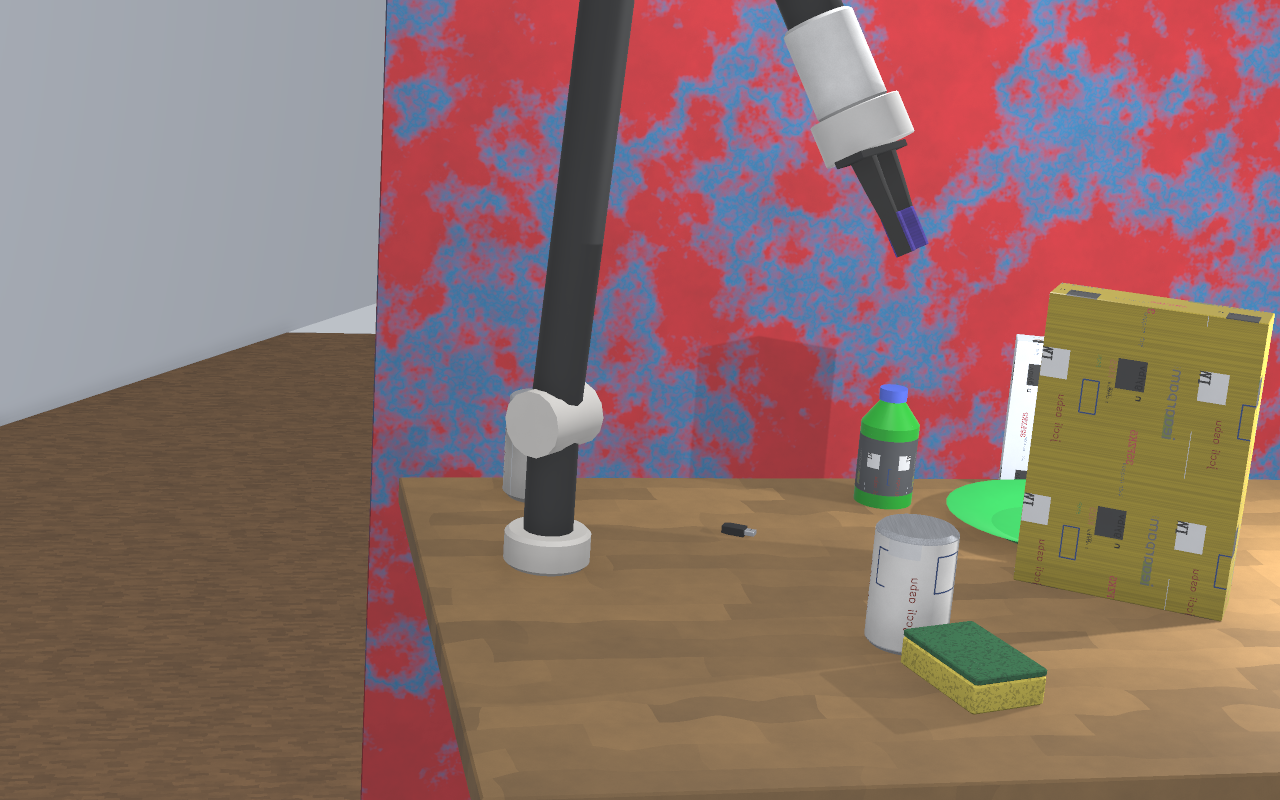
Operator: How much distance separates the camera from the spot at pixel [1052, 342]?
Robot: ~1.84 m
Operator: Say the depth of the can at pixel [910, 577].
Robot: ~1.68 m
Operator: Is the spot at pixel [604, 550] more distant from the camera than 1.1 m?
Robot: Yep
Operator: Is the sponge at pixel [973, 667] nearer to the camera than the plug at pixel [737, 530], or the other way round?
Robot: The sponge
